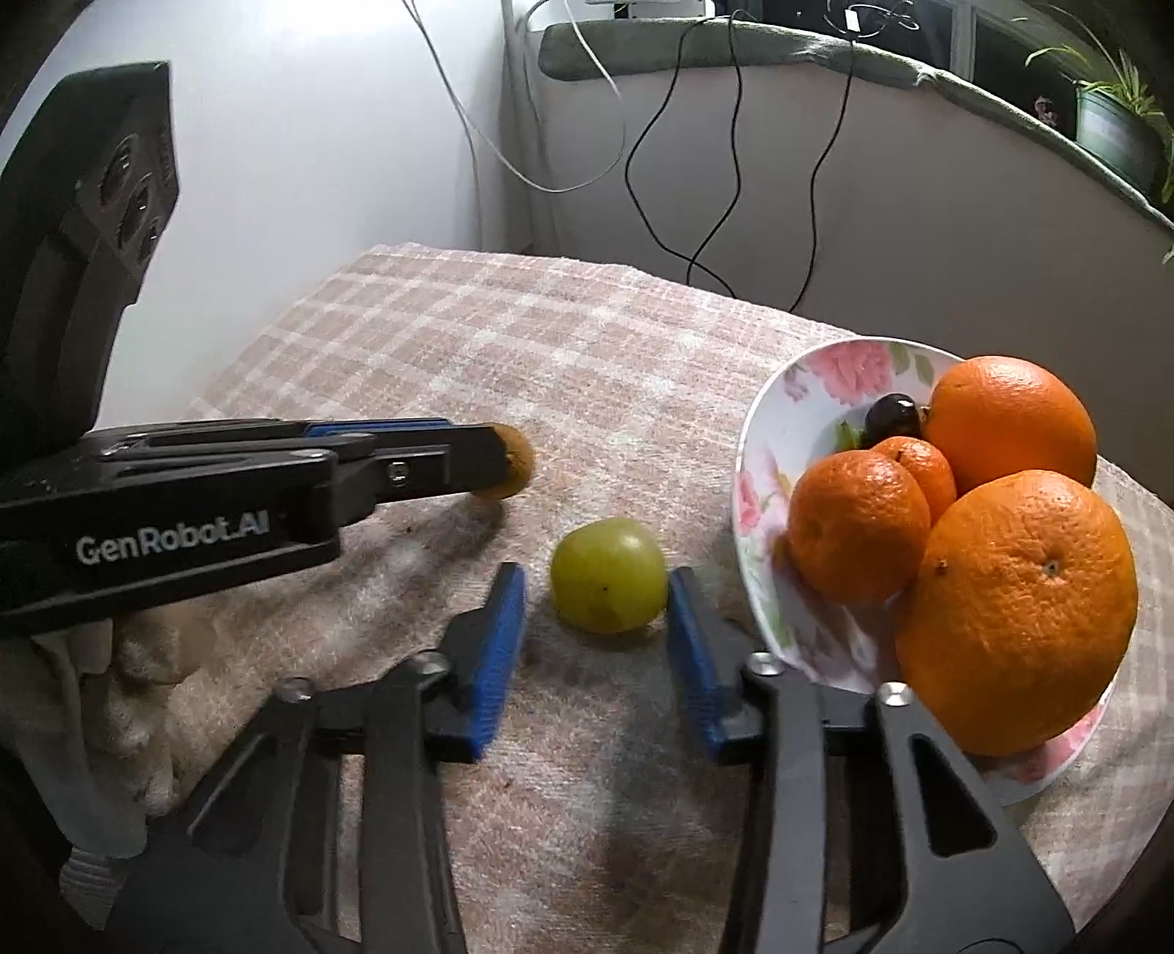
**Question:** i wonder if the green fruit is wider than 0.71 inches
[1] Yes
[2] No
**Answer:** [1] Yes

